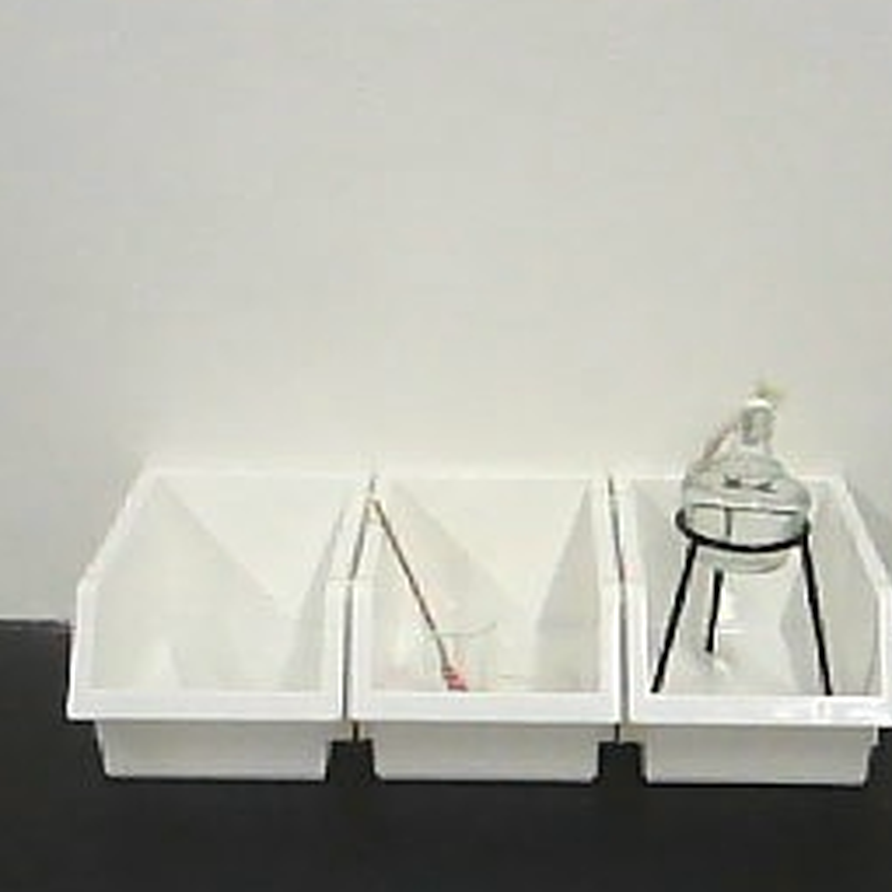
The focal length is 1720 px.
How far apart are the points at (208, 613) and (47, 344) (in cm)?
20.8
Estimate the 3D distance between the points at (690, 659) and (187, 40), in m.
0.50
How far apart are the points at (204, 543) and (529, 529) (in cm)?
22.1
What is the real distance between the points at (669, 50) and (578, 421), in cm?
24.1
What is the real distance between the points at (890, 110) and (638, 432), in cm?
25.5
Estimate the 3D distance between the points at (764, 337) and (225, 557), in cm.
38.9
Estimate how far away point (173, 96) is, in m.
1.06
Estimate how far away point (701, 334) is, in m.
1.11
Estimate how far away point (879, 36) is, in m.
1.04
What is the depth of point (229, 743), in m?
1.00
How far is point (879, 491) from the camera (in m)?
1.15
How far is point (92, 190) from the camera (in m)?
1.08
